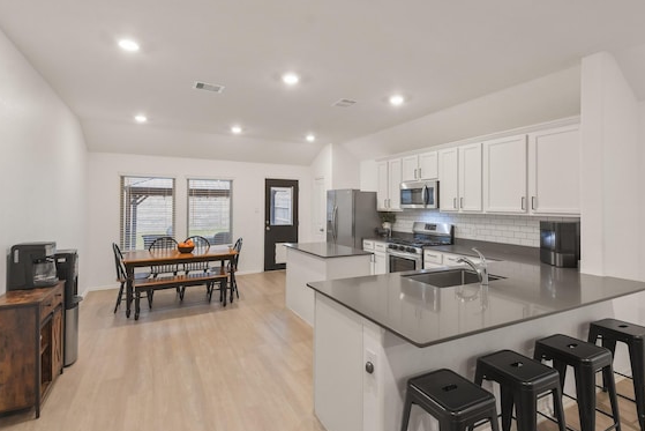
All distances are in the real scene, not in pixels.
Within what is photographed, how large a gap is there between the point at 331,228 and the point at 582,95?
4.25 m

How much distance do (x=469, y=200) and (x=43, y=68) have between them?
4.72 meters

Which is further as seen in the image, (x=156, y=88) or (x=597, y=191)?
(x=156, y=88)

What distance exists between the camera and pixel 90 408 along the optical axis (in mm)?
2365

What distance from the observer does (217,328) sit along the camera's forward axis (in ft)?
12.6

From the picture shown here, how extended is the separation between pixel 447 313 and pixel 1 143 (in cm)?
307

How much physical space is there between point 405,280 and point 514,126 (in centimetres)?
262

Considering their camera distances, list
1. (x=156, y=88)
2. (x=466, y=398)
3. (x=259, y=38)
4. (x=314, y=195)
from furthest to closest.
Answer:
1. (x=314, y=195)
2. (x=156, y=88)
3. (x=259, y=38)
4. (x=466, y=398)

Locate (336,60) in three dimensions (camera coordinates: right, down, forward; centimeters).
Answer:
(11, -129, 268)

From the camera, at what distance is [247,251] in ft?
22.4

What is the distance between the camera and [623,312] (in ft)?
8.80

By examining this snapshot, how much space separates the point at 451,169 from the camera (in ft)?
14.6

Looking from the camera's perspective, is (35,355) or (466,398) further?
(35,355)

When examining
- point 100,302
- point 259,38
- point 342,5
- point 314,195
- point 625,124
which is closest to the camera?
point 342,5

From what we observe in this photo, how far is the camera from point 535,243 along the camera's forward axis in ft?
12.6

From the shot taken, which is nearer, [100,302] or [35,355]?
[35,355]

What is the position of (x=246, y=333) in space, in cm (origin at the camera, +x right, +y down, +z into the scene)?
(-86, 132, 372)

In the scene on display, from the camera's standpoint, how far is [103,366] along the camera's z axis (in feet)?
9.69

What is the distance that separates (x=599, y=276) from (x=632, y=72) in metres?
1.69

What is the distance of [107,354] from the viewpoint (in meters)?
3.19

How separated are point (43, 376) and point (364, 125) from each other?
4.49 m

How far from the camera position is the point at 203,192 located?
6.44 metres

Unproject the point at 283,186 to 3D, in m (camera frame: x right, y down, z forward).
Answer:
(-0.87, -0.64, 7.17)
